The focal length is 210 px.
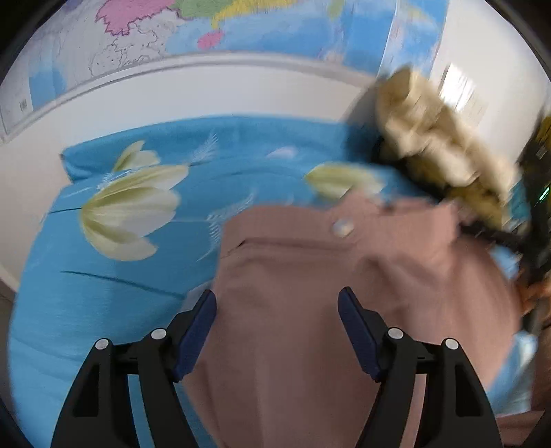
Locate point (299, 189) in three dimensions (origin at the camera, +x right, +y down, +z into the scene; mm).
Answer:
(28, -54, 248)

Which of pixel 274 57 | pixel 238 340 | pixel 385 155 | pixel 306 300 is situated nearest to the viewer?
pixel 238 340

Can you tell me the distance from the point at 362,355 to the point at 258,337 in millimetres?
62

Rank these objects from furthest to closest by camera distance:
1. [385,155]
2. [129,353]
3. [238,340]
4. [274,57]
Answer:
[385,155] > [274,57] > [238,340] > [129,353]

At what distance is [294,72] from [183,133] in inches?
7.24

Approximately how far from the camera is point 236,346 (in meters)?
0.110

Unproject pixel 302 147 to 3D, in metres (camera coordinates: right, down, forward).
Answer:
(0.041, -0.138, 0.312)

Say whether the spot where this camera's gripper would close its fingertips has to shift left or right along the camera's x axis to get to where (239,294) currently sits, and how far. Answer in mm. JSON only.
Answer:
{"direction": "left", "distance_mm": 22}

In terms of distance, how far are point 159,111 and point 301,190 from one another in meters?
0.237

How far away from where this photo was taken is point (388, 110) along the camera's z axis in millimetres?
241

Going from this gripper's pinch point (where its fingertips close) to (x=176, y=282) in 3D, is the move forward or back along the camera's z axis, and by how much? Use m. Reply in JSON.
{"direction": "forward", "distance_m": 0.030}

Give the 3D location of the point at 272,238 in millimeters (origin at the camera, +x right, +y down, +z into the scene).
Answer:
(-3, 2, 151)

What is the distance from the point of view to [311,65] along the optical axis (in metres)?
0.229

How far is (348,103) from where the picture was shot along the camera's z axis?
0.937 ft

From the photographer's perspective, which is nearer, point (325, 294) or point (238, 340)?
point (238, 340)

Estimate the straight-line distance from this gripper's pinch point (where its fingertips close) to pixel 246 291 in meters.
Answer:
0.018

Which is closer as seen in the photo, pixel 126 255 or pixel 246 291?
pixel 246 291

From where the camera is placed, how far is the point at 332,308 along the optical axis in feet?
0.426

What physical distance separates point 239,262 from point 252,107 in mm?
243

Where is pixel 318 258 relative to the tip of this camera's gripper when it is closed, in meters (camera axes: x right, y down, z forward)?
(0.031, -0.018, 0.021)

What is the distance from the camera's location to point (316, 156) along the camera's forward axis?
0.315 m

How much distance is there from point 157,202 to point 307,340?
206 millimetres

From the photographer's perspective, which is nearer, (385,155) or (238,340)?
(238,340)

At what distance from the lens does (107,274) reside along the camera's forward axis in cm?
15.0

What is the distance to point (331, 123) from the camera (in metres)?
0.311

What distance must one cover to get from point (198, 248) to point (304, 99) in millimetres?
262

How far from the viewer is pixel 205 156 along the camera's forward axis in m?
0.273
